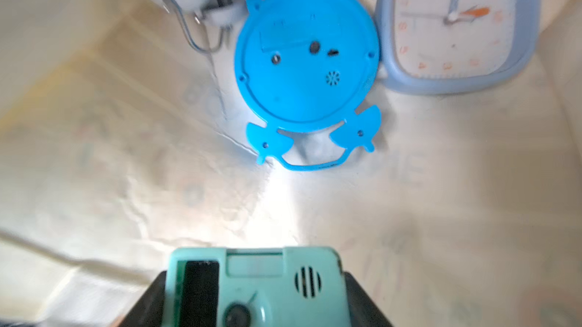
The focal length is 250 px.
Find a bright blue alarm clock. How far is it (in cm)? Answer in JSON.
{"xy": [306, 55], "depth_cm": 18.3}
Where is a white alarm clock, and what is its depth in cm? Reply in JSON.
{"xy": [458, 4], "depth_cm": 17.0}
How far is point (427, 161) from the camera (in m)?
0.203
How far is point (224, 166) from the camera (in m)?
0.205
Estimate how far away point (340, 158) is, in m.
0.178
